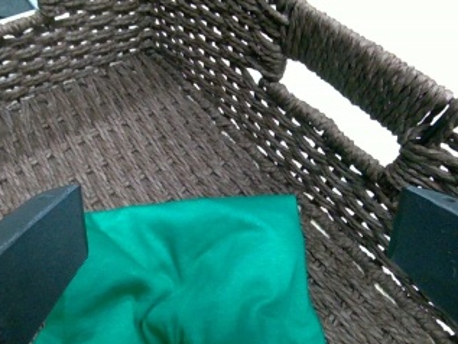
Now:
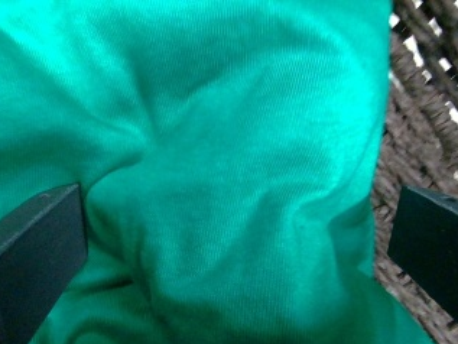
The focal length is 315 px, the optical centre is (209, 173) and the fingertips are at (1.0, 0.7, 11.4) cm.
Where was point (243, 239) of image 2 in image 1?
[234, 329]
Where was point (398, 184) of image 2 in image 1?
[337, 298]
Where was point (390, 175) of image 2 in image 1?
[330, 292]
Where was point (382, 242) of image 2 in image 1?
[334, 340]
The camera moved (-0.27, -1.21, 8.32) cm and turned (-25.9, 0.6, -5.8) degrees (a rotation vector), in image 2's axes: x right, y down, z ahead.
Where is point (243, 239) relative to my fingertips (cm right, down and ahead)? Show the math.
In image 1: (234, 329)
Lens distortion: small
Corrected for the turn = (234, 329) rotated by (25.9, -0.6, 5.8) degrees = (221, 177)
Parallax in y = 177 − 239 = -62 px
Pixels from centre = 177 − 173 = 4 px
Depth = (focal length × move down − pixels from centre × move ahead) / parallax = (315 × (-1.21) − 4 × 8.32) / (-62) = (-381.15 − 33.28) / (-62) = -414.43 / (-62) = 6.7 cm
Right of the camera = (x − centre x) × depth / focal length = (243 − 209) × 6.7 / 315 = 0.7 cm
Down from the camera = (y − centre y) × depth / focal length = (239 − 173) × 6.7 / 315 = 1.4 cm
From the fingertips = (right, down, depth) − fingertips = (0.7, 1.4, 6.7) − (1.0, 0.7, 11.4) = (-0.3, 0.7, -4.7) cm
Is that point where the fingertips would close? maybe
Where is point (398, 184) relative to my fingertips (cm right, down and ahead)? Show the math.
In image 1: (337, 298)
Lens distortion: small
Corrected for the turn = (337, 298) rotated by (25.9, -0.6, 5.8) degrees = (318, 161)
Parallax in x = 318 − 398 = -80 px
Pixels from centre = 318 − 209 = 109 px
Depth = (focal length × move right − pixels from centre × move ahead) / parallax = (315 × (-0.27) − 109 × 8.32) / (-80) = (-85.05 − 906.88) / (-80) = -991.93 / (-80) = 12.4 cm
Right of the camera = (x − centre x) × depth / focal length = (398 − 209) × 12.4 / 315 = 7.4 cm
Down from the camera = (y − centre y) × depth / focal length = (184 − 173) × 12.4 / 315 = 0.4 cm
From the fingertips = (right, down, depth) − fingertips = (7.4, 0.4, 12.4) − (1.0, 0.7, 11.4) = (6.4, -0.3, 1.0) cm
Is that point where the fingertips would close? no
